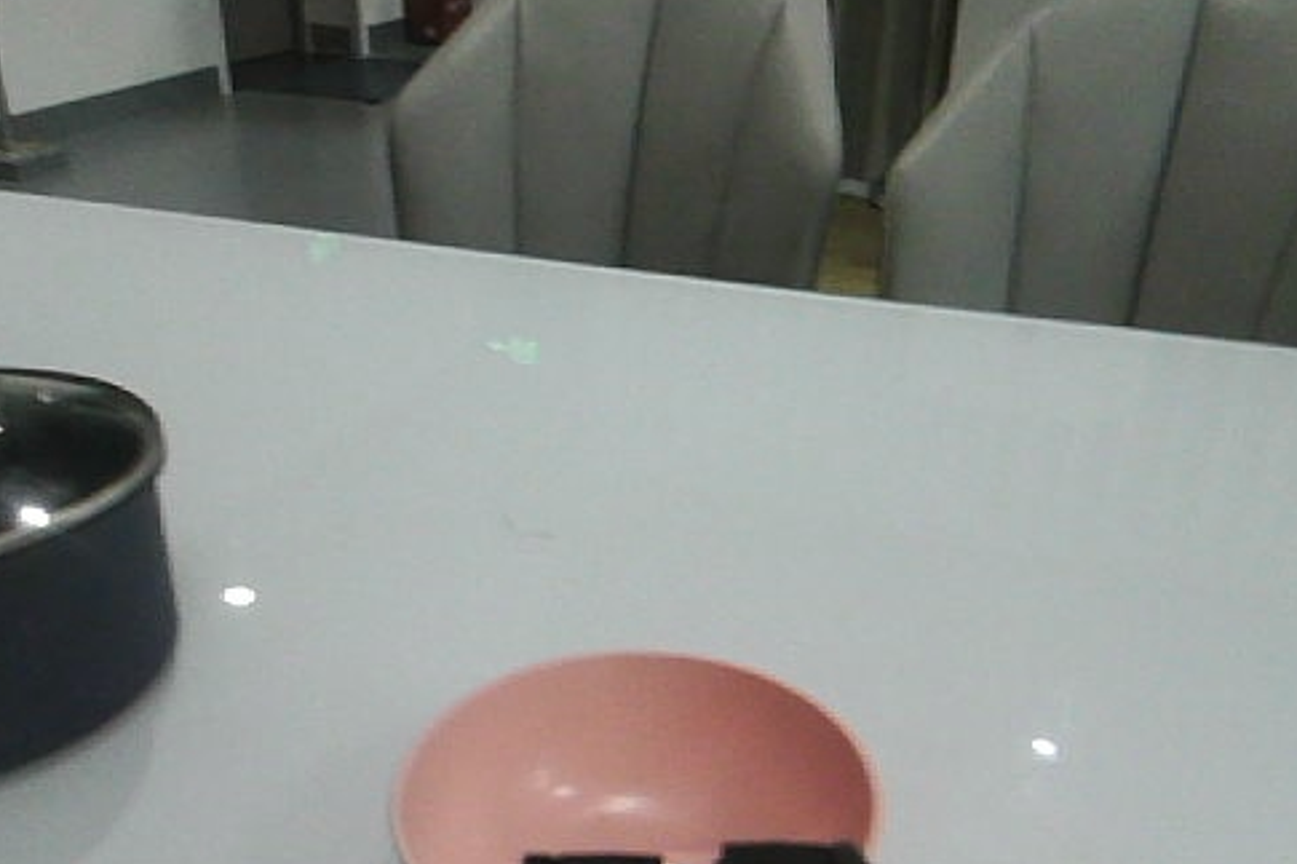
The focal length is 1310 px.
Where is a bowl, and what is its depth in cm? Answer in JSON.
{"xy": [664, 755], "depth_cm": 41.8}
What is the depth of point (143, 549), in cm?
45.6
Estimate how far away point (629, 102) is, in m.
1.391
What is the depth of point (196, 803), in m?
0.438
